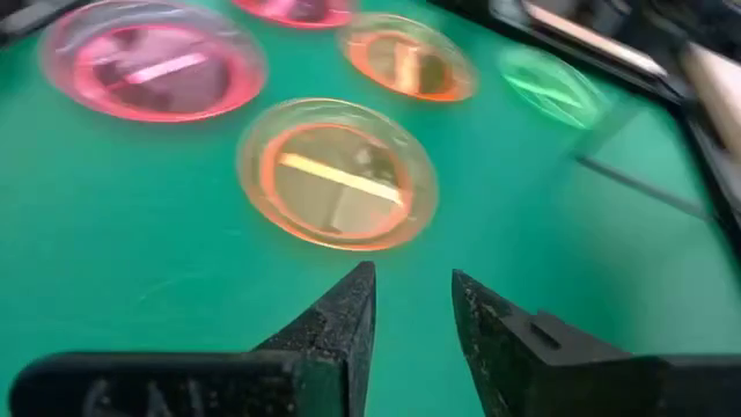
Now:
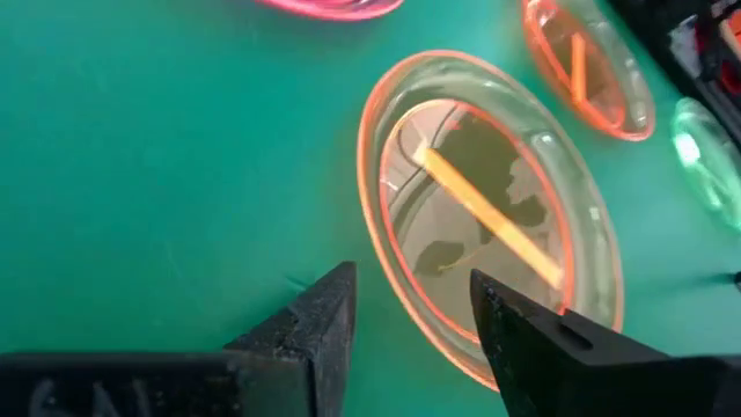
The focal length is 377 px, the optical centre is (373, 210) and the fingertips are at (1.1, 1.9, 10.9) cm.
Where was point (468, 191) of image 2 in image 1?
[325, 169]
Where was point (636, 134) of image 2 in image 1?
[465, 94]
